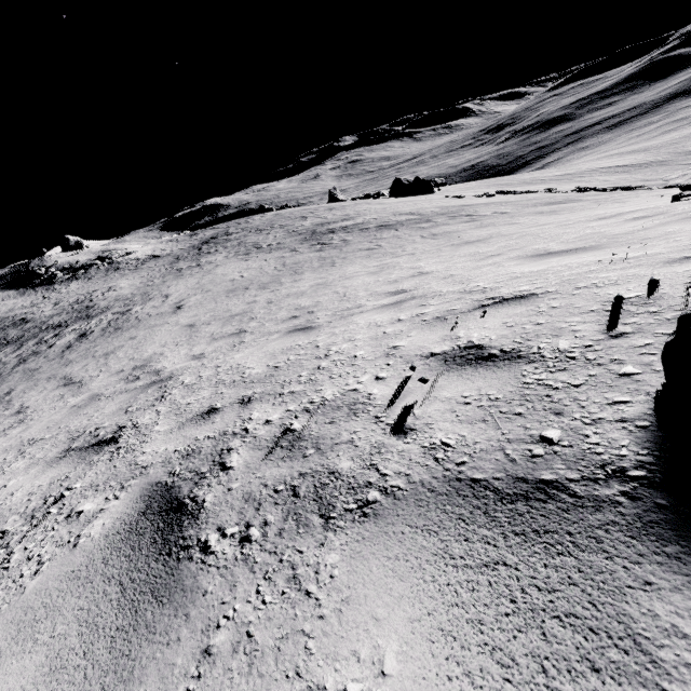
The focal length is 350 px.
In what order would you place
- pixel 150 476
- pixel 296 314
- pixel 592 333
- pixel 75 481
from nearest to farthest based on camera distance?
pixel 592 333 < pixel 150 476 < pixel 75 481 < pixel 296 314

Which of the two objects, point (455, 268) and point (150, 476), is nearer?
point (150, 476)

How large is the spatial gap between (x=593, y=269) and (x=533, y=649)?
10.8ft

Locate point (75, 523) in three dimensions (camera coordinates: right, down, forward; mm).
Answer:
(-1673, 1098, 2137)

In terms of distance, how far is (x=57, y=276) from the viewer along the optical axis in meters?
46.7

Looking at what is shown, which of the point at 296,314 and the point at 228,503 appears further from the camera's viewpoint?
the point at 296,314

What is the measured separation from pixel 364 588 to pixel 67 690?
101 cm

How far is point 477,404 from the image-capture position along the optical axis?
166 cm

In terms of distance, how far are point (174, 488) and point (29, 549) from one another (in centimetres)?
93

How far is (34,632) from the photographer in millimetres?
1395

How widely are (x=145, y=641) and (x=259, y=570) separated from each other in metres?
0.41

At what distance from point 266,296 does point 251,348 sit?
5.54 meters

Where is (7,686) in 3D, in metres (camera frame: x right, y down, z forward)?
(-1.18, 1.18, 1.20)

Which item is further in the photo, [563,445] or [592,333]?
[592,333]

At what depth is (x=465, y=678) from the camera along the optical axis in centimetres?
75

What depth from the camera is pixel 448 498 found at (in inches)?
47.8

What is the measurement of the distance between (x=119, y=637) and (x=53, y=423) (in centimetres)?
566

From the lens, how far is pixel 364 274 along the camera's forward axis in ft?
30.1

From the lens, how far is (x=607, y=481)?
105cm

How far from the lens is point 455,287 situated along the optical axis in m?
4.69

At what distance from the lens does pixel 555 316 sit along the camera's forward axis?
2.21 m

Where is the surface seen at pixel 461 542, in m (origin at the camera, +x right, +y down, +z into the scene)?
(0.35, 0.60, 1.04)

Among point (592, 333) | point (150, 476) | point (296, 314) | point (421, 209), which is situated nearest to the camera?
point (592, 333)
